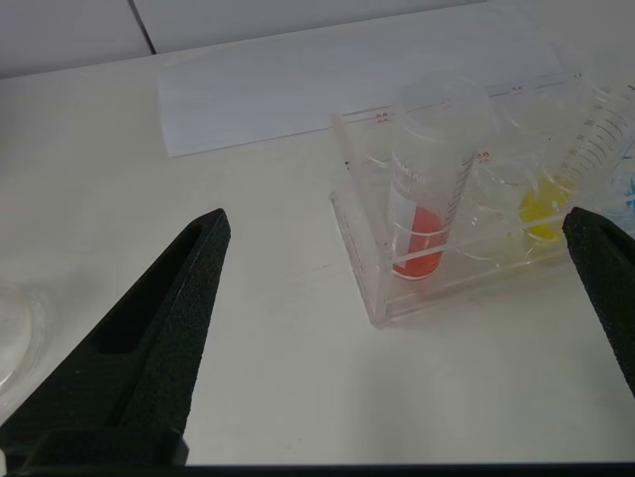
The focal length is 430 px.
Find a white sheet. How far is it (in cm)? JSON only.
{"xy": [259, 90], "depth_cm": 31.2}
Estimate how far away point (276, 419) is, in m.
0.20
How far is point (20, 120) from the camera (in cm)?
29.5
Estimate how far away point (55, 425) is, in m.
0.06
